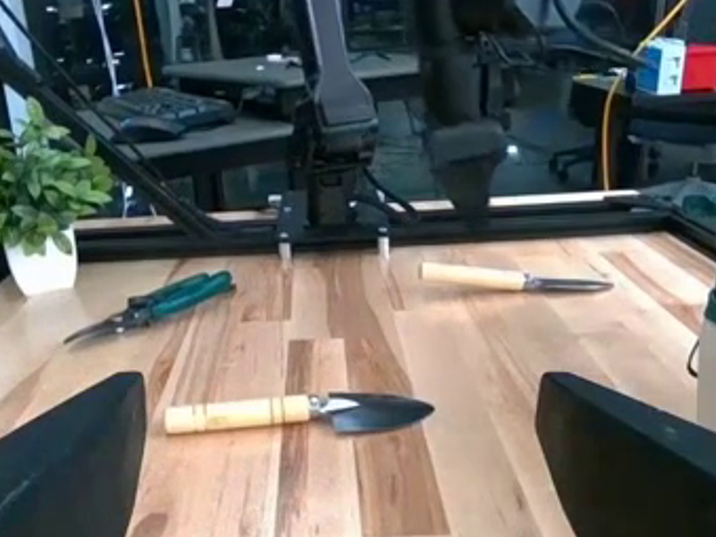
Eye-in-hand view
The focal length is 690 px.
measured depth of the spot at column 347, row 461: 398 millimetres
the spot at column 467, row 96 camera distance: 523 millimetres
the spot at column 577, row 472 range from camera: 98 millimetres
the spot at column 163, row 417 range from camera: 447 millimetres
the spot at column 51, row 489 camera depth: 69 millimetres
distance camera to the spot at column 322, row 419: 441 millimetres
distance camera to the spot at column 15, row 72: 675 millimetres
